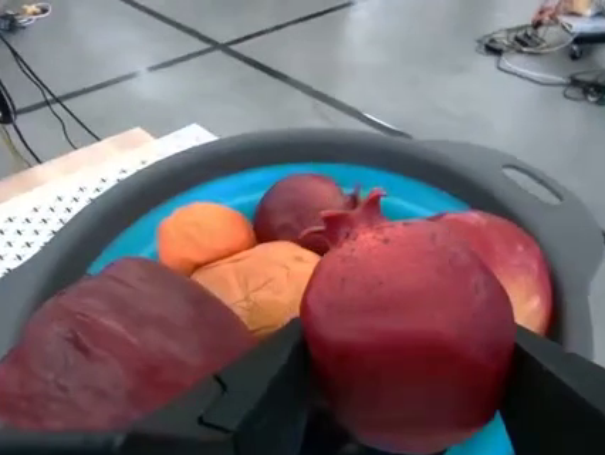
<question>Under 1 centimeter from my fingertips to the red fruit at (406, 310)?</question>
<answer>No.</answer>
